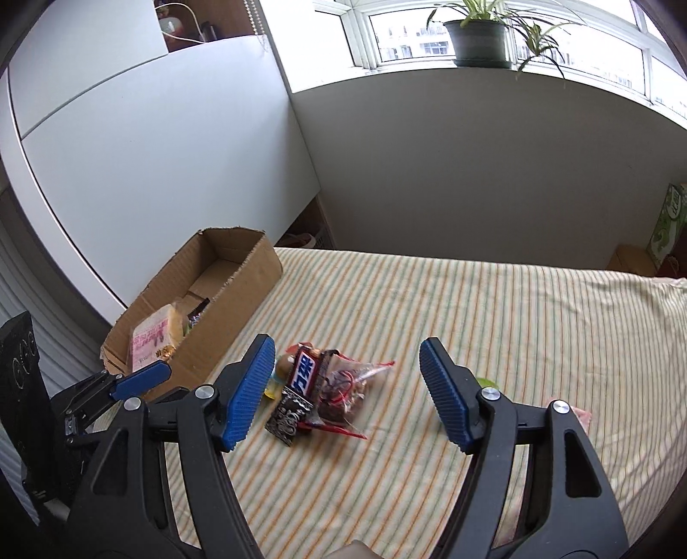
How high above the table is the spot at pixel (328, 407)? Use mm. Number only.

30

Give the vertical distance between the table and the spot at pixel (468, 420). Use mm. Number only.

129

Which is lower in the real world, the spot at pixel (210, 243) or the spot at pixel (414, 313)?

spot at pixel (414, 313)

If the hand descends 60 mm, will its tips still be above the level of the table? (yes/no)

yes

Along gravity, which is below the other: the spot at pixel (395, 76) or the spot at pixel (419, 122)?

spot at pixel (419, 122)

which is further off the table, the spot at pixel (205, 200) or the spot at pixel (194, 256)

spot at pixel (205, 200)

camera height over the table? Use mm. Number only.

211

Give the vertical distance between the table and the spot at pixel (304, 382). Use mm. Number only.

20

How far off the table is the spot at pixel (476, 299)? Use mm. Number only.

0

